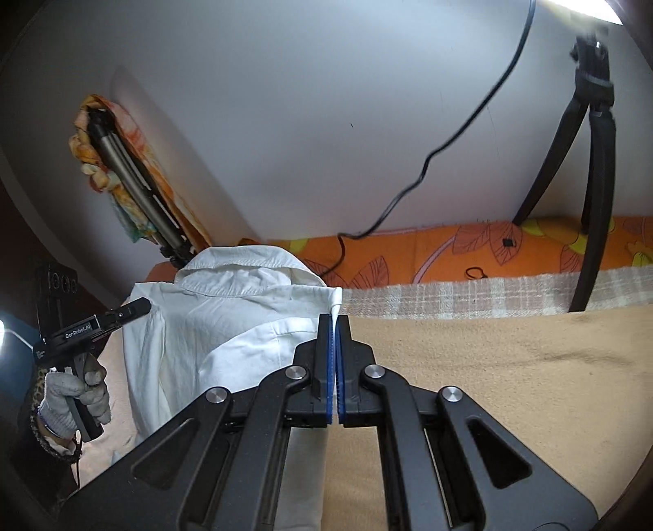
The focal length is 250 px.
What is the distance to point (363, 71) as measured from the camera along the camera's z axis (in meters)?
0.15

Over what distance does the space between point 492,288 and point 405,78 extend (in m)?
0.18

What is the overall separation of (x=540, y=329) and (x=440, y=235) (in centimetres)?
14.3

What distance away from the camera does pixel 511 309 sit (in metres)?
0.15

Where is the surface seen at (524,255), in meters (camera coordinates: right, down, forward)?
(0.185, -0.007, 0.187)

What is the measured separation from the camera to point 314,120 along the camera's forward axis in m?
0.20

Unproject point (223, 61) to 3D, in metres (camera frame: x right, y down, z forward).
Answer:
(-0.099, -0.189, 0.166)

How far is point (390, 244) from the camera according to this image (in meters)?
0.27

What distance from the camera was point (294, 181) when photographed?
255 mm

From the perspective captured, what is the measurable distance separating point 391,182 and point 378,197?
0.02m

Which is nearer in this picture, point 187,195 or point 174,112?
point 174,112

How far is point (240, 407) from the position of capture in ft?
0.20

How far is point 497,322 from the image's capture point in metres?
0.15

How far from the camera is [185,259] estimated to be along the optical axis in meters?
0.33

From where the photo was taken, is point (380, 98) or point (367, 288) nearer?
point (380, 98)

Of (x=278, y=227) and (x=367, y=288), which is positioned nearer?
(x=367, y=288)
